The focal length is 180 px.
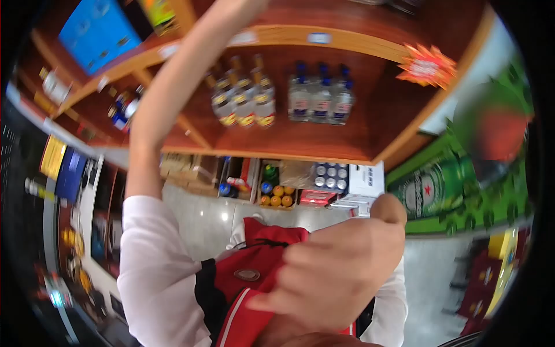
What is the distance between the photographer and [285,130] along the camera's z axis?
2.323 ft

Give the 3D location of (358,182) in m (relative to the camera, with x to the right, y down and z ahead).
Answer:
(0.521, 0.111, 0.931)

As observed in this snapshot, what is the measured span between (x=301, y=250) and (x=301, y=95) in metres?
0.535

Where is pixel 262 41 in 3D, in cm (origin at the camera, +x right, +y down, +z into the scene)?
(-1.0, -18.5, 22.4)

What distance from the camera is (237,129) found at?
69.7 centimetres

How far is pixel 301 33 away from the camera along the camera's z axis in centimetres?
20.1

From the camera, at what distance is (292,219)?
162.5 cm

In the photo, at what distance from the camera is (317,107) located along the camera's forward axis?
58.5 cm

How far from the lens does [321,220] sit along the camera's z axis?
1.589 metres

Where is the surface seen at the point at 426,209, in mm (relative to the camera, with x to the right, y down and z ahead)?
(985, 289, 751)

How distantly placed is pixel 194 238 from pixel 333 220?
134.1cm

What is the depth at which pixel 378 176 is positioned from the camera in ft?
3.000

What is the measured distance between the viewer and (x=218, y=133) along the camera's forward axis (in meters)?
0.680

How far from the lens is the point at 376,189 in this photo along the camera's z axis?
0.918m
